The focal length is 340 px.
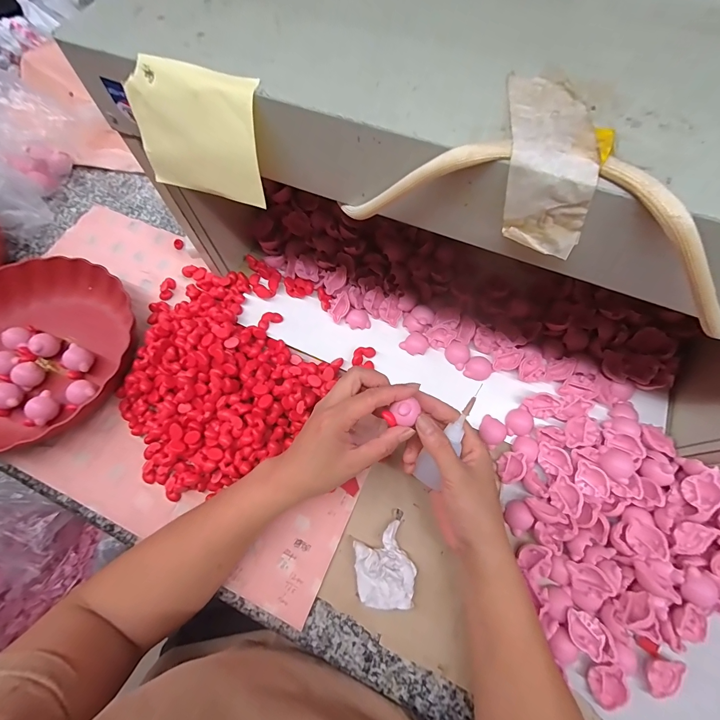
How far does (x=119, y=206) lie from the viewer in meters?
0.54

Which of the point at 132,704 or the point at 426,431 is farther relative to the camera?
the point at 426,431

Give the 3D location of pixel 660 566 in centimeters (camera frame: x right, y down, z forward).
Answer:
(27.4, 18.8, 31.3)

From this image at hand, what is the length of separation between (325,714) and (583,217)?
366 mm

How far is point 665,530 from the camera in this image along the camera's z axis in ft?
1.07

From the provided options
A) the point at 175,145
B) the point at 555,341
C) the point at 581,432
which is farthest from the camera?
the point at 555,341

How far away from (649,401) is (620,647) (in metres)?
0.24

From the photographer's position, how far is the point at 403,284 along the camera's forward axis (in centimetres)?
42.8

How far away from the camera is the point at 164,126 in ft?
0.77

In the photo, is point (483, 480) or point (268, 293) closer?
point (483, 480)

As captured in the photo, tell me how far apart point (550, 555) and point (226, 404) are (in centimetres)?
35.5

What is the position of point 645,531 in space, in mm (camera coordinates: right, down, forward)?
(265, 159, 319)

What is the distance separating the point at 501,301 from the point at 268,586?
1.320ft

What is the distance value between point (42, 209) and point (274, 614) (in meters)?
0.65

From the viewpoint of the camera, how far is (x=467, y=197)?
19.8cm

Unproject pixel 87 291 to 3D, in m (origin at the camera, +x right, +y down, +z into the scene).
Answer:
(-0.369, -0.092, 0.466)

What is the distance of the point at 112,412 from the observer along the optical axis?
407mm

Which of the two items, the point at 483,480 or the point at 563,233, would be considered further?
the point at 483,480

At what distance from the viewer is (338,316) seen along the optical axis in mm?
427

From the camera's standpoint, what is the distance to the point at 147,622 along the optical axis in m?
0.28

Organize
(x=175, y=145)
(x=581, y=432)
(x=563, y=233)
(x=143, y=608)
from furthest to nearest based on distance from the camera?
(x=581, y=432), (x=143, y=608), (x=175, y=145), (x=563, y=233)

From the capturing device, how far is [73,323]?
0.47 m

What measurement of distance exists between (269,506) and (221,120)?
0.29 metres
